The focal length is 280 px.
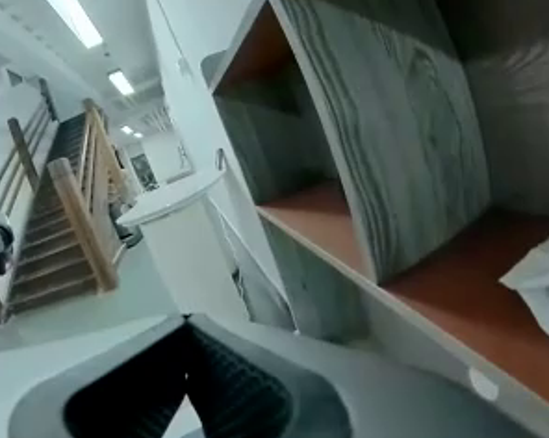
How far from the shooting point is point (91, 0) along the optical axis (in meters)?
1.663

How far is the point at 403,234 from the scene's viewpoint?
0.646 ft

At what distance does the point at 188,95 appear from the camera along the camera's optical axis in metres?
1.626

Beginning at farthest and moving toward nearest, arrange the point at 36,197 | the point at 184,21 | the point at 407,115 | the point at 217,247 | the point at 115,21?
the point at 36,197, the point at 115,21, the point at 217,247, the point at 184,21, the point at 407,115

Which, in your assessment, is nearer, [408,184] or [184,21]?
[408,184]

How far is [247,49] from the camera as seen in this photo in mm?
245

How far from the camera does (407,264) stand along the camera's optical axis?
8.03 inches

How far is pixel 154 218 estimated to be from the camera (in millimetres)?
982

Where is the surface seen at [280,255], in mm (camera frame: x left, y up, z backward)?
(-12, -65, -519)

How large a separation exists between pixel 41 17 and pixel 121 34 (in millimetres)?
1126

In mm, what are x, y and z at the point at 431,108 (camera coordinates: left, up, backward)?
(-112, 71, -185)

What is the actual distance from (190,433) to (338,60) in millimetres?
531

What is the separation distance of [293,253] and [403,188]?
1.153 ft

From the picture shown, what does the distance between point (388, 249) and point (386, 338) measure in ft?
1.332

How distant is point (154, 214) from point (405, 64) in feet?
3.068

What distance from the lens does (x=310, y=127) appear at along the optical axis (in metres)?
0.456

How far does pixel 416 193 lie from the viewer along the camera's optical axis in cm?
19.3

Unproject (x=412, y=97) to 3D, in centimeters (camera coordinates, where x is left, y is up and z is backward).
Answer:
(-9.6, 7.6, -17.8)

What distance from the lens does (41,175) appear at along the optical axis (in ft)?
11.533

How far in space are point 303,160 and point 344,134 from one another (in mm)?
330

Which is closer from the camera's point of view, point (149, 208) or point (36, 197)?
point (149, 208)

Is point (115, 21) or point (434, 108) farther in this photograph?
point (115, 21)

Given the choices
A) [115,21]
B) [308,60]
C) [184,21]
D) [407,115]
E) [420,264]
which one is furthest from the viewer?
[115,21]
